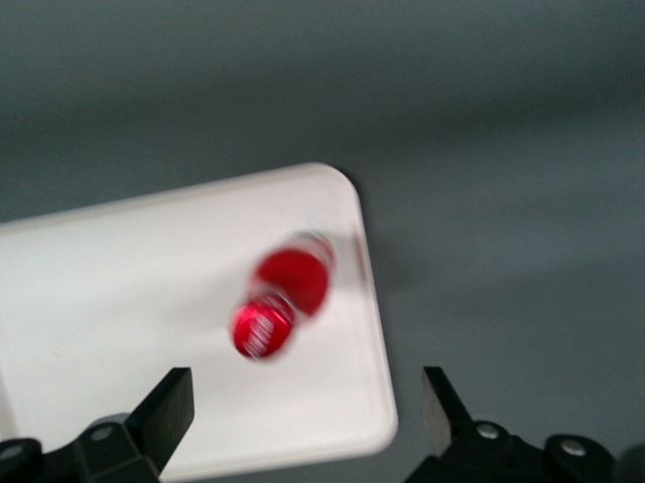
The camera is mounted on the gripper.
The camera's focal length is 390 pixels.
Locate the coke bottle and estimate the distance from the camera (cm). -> (280, 297), 19.9 centimeters
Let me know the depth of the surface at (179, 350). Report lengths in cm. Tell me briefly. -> That's 34.9 centimeters.
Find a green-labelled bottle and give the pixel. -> This image doesn't seem to have a green-labelled bottle in it.
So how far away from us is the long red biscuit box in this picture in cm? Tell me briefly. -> I can't see the long red biscuit box here.
